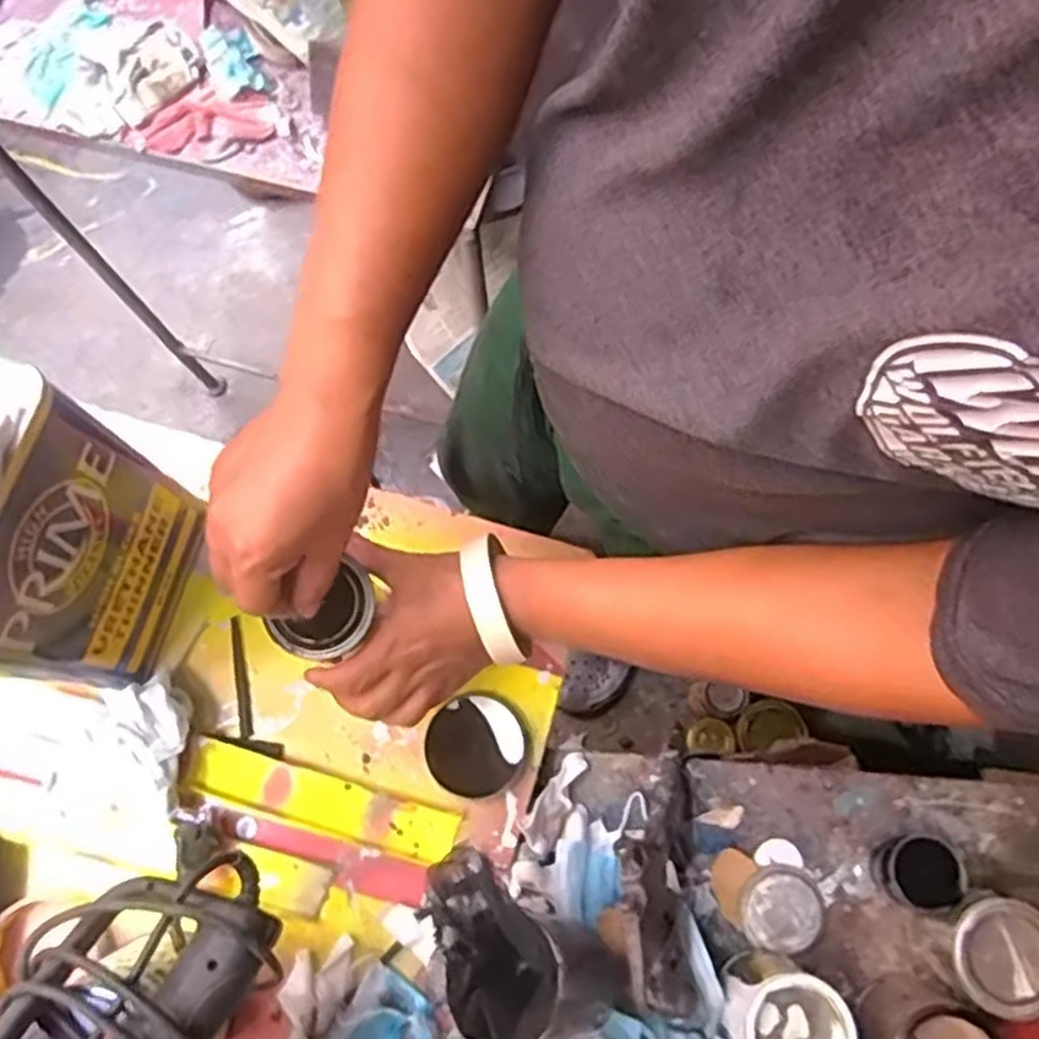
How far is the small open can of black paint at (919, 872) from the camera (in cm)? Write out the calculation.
Edges: (872, 874), (966, 874)
Actual size ≈ 6.9 cm
Apparent size = 966 - 872 = 94 px
Focal length ≈ 790 px
Distance from the camera = focal length * actual size / apparent size = 790 * 6.9 / 94 = 58.0 cm
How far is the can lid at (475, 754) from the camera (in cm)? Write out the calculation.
Edges: (475, 693), (475, 801)
Actual size ≈ 8.3 cm
Apparent size = 801 - 693 = 108 px
Distance from the camera = focal length * actual size / apparent size = 790 * 8.3 / 108 = 60.7 cm
